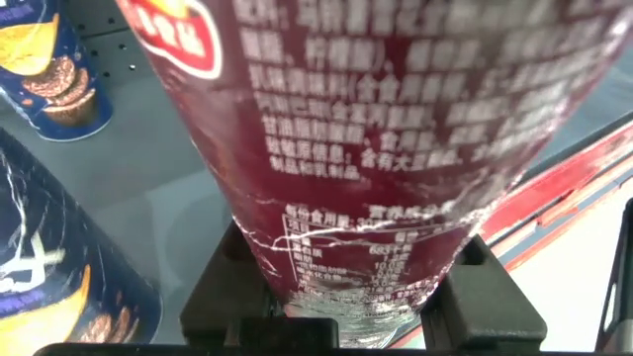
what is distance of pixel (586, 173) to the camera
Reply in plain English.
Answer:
Looking through the camera, pixel (586, 173) is about 34.6 cm away.
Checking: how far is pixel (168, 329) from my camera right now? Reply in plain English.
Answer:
The estimated depth of pixel (168, 329) from the camera is 19.7 cm.
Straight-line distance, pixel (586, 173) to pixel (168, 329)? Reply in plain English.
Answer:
The 3D distance between pixel (586, 173) and pixel (168, 329) comes to 42.3 cm.
